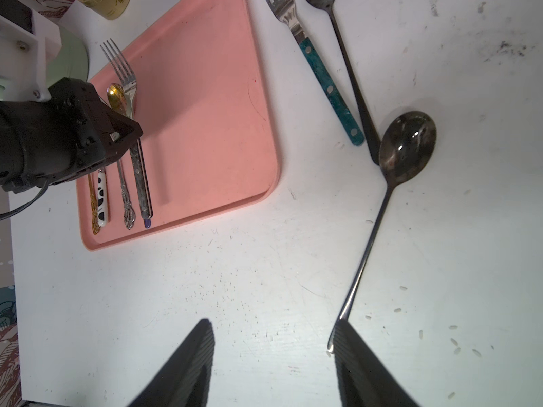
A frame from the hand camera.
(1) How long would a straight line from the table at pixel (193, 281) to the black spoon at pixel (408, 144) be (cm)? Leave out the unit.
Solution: 27.8
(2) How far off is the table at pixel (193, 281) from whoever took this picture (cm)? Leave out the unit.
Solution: 29.9
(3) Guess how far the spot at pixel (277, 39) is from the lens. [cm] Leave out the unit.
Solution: 25.2
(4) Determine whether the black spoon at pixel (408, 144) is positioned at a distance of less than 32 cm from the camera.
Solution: Yes.
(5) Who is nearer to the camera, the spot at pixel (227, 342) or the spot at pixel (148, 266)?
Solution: spot at pixel (227, 342)
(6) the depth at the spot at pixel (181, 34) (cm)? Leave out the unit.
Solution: 31.3
